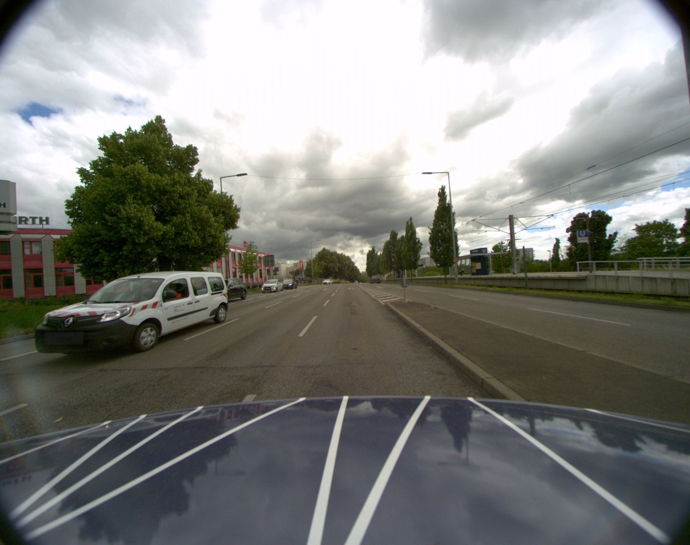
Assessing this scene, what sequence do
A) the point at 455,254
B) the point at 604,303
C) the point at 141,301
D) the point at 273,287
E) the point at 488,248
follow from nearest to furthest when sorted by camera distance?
the point at 141,301, the point at 604,303, the point at 455,254, the point at 273,287, the point at 488,248

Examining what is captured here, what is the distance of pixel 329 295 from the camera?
63.9 feet

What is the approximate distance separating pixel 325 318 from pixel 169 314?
4.94m

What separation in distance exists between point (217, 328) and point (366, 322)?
5.05m

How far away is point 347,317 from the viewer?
9.37m

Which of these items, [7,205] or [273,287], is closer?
[7,205]

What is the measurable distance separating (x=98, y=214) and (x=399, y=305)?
55.0ft

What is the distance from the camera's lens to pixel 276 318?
9850 mm

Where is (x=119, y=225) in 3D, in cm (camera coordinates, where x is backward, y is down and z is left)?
(-1233, -251, 1152)

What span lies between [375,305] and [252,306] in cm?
709

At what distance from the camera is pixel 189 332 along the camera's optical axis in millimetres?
7790

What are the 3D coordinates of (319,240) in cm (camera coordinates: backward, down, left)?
(-6253, -901, 696)

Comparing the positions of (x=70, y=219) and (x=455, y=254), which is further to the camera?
(x=455, y=254)

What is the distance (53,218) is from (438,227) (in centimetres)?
4209

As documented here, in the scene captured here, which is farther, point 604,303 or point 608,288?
point 608,288

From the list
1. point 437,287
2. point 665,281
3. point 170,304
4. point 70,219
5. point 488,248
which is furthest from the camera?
point 488,248

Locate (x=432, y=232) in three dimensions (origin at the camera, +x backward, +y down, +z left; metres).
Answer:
(-26.17, -4.55, -9.36)

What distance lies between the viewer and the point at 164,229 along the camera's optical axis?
12.2 meters

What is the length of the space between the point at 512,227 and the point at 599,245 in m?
26.8

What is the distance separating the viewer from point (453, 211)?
25591 millimetres

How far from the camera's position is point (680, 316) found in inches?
295

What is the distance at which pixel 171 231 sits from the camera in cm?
1365

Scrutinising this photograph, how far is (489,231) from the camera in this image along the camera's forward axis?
25.7 metres
